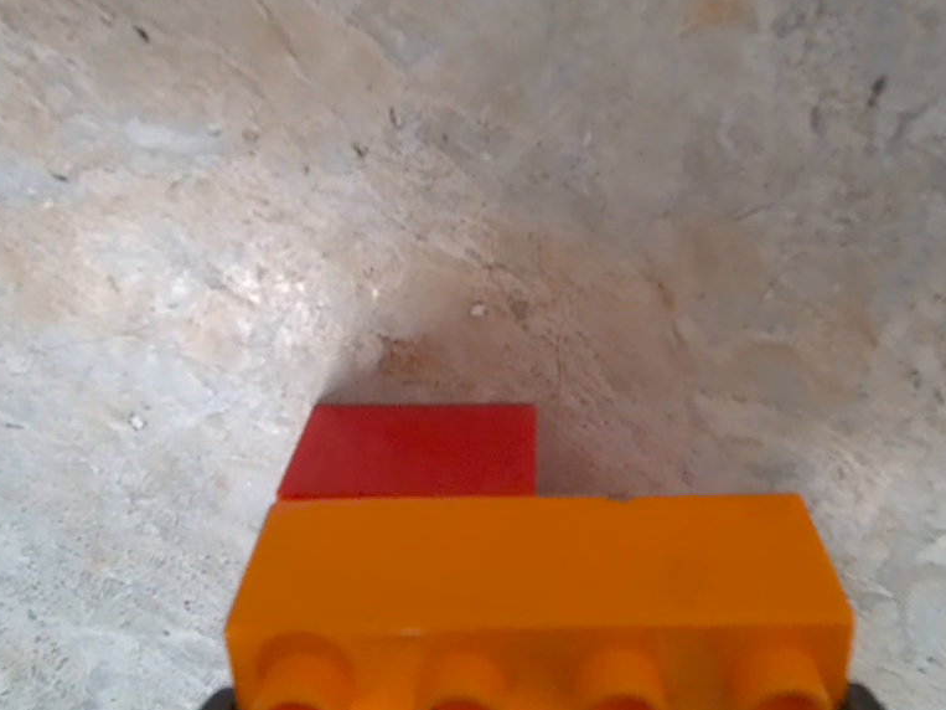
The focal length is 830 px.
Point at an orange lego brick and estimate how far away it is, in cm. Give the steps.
Pixel: (513, 670)
Endpoints: (236, 685), (845, 683)
Size in pixels = sqrt((845 - 236)^2 + (685 - 683)^2) = 609 px
Physical size ≈ 6.2 cm
Distance = focal length * physical size / size in pixels = 830 * 6.2 / 609 = 8.4 cm
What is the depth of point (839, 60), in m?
0.097
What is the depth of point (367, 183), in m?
0.103
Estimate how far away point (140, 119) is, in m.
0.100
